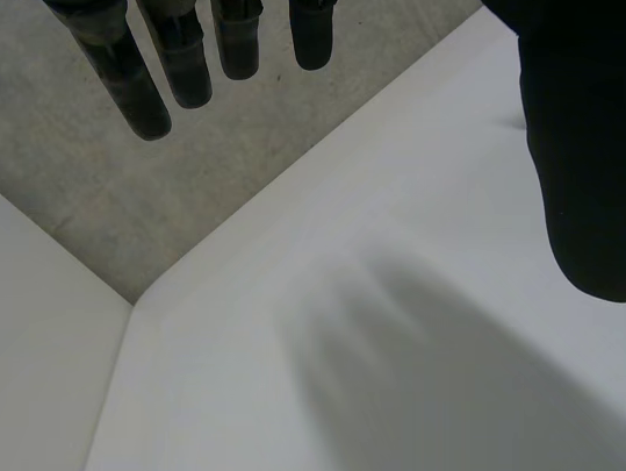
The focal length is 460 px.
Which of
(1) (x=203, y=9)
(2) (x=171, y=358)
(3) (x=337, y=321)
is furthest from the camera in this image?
(1) (x=203, y=9)

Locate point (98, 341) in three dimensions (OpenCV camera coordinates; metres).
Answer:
(-0.238, 0.117, 0.510)

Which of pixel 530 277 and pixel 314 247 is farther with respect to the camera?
pixel 314 247

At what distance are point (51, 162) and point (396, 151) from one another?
42.4cm

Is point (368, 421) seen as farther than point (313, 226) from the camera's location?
No

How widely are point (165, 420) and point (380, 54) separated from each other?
0.52 meters

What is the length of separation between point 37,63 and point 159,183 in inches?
7.50

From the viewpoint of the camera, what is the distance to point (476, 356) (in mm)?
214

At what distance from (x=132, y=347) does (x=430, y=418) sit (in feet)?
1.28

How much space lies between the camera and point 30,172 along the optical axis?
0.57 metres

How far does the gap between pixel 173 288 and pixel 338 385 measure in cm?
35.9

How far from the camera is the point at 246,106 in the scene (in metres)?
0.60

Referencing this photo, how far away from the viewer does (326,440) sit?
0.23m

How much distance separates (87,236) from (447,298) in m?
0.52

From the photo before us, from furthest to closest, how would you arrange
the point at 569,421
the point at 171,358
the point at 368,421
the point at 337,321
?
the point at 171,358
the point at 337,321
the point at 368,421
the point at 569,421

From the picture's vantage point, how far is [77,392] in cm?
42.5

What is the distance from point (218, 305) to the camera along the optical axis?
0.45 m

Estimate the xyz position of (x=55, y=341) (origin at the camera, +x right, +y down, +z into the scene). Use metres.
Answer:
(-0.253, 0.104, 0.453)

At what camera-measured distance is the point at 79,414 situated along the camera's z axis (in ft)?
1.34

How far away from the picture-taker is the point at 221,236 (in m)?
0.60

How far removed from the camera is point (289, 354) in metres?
0.32

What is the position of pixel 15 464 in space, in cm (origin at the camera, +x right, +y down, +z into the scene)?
(-21.1, 16.3, 32.7)
